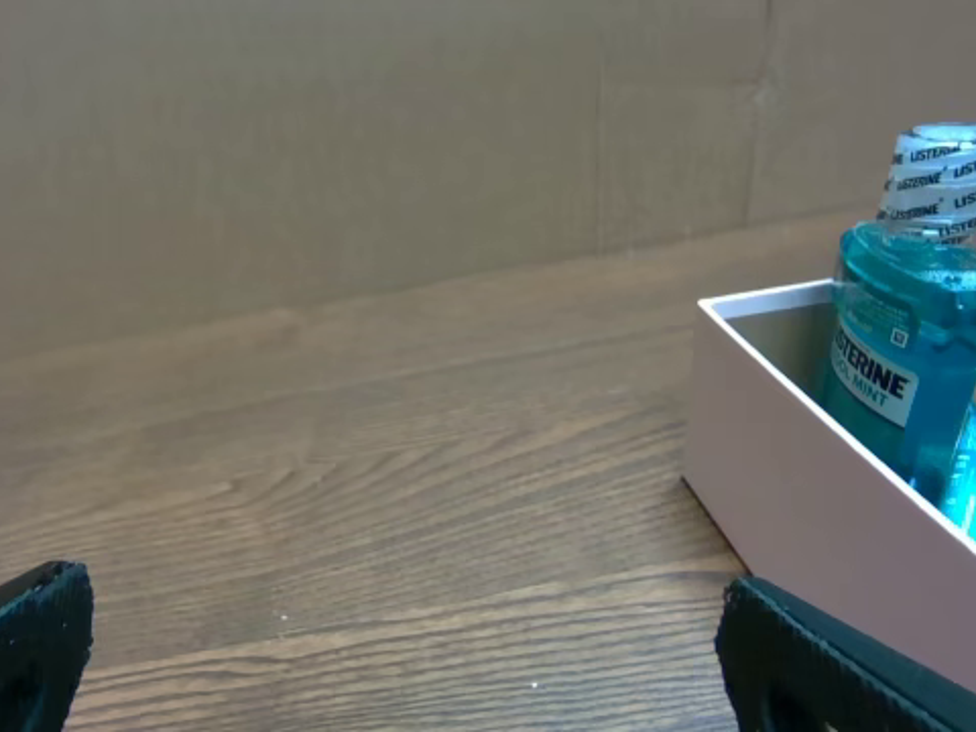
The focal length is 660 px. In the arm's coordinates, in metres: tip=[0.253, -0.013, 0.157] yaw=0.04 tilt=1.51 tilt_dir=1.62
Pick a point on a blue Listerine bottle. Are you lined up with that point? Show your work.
Blue Listerine bottle: at (926, 297)
Going straight down, the gripper lands: below the picture
Gap right in the picture ≈ 0.177 m
Gap up in the picture ≈ 0.140 m
Picture right, in the arm's axes = (cos(yaw), sin(yaw)) = (cos(0.04), sin(0.04)) = (0.999, 0.040)
Picture up, in the arm's axes = (-sin(yaw), cos(yaw)) = (-0.040, 0.999)
Move = gap right × picture right + gap up × picture up = 0.177 × (0.999, 0.040) + 0.140 × (-0.040, 0.999) = (0.171, 0.147) m
Goal = tip + move = (0.253, -0.013) + (0.171, 0.147) = (0.424, 0.134) m
Length of the move = √(0.171² + 0.147²) = 0.225 m
Lined up (within 0.02 m)? 0.225 ≥ 0.02, so no
